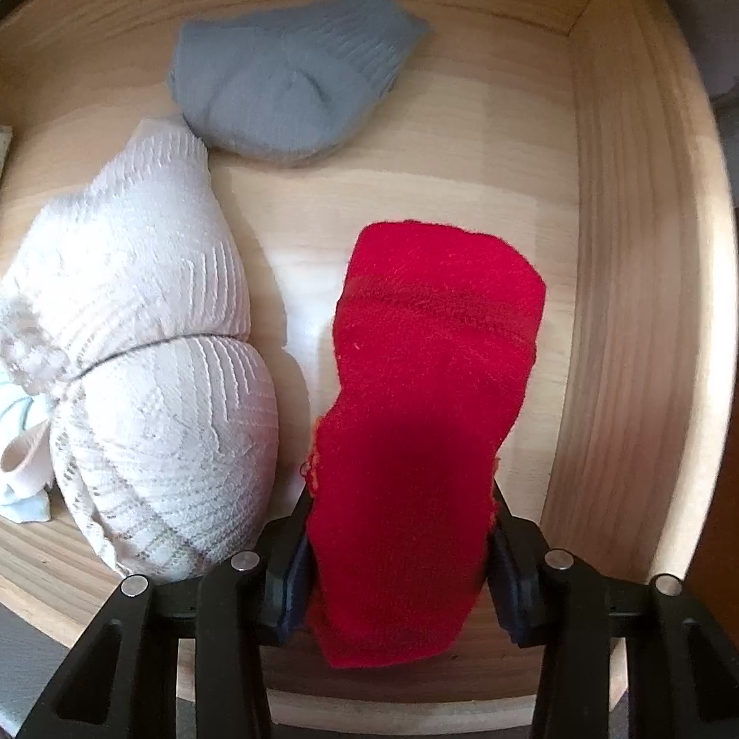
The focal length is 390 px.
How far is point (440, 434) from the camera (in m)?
0.084
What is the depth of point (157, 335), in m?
0.081
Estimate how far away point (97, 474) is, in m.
0.075
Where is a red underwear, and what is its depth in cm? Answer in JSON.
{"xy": [434, 415], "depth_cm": 8.5}
